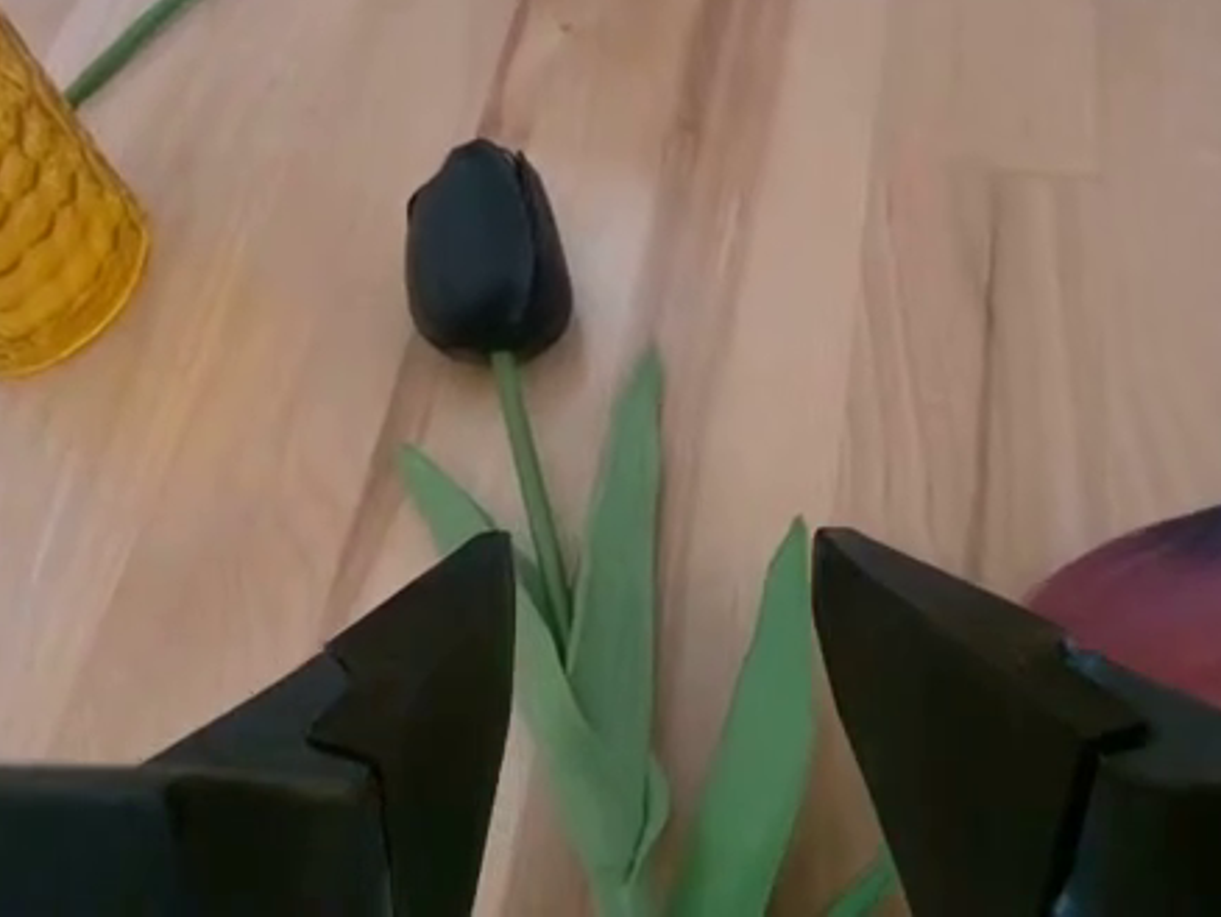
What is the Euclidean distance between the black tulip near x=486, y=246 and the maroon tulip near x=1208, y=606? about 0.131 m
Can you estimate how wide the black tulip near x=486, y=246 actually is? about 0.031 m
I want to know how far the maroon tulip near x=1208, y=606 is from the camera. about 0.124 m
